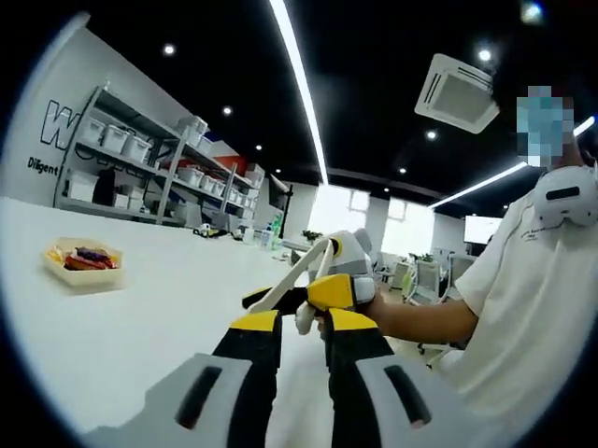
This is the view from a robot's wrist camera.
(1) Find the depth of the spot at (424, 158).
1. 0.6 m
2. 3.3 m
3. 1.9 m
4. 1.1 m
Solution: 2
(2) Looking at this photo, is the spot at (274, 277) farther from the camera than the spot at (308, 113)?
1. No
2. Yes
Solution: 1
(3) I need to know which is nearer the camera, the spot at (177, 284) or the spot at (403, 246).
1. the spot at (177, 284)
2. the spot at (403, 246)
Solution: 1
